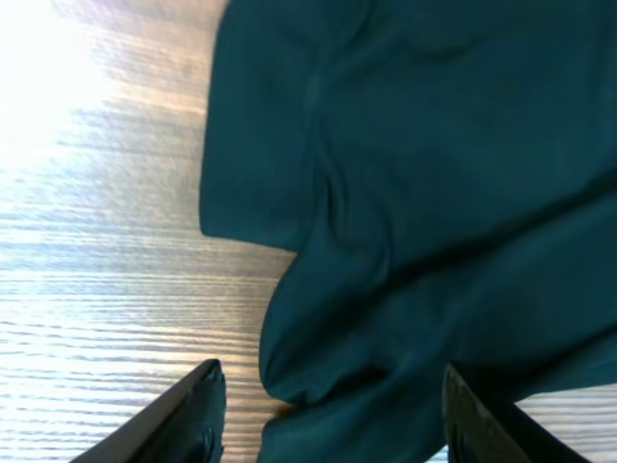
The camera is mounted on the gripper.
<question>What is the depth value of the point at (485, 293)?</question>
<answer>300mm</answer>
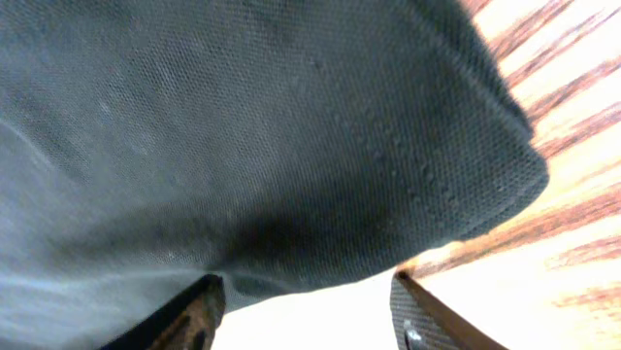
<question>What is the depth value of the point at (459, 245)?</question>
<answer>79mm</answer>
